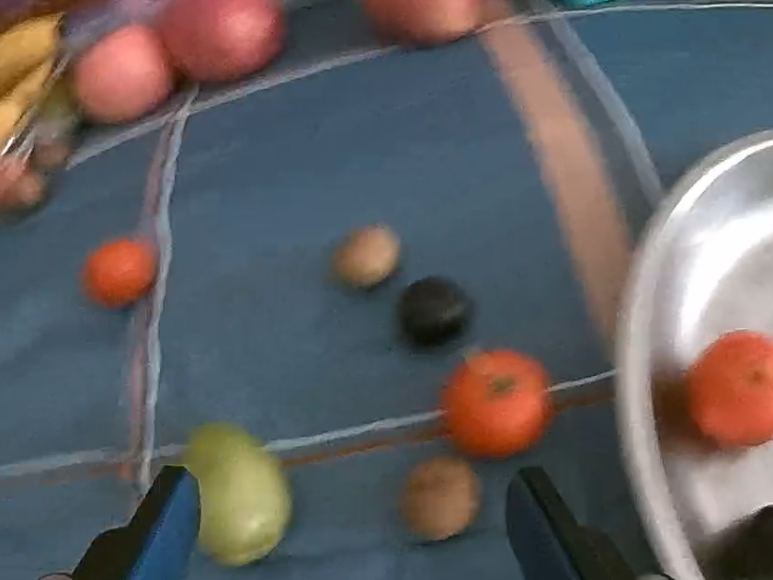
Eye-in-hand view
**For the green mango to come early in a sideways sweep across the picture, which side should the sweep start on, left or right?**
Left

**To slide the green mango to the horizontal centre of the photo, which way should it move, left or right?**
Right

